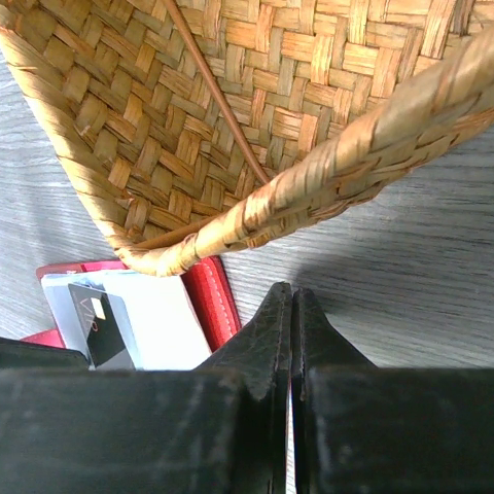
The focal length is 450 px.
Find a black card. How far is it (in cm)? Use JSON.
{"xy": [95, 313], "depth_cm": 22.8}
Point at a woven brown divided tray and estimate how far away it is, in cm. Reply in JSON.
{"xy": [330, 90], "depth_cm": 12.0}
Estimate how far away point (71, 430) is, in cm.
3.1
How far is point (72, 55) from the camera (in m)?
0.11
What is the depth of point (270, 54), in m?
0.13
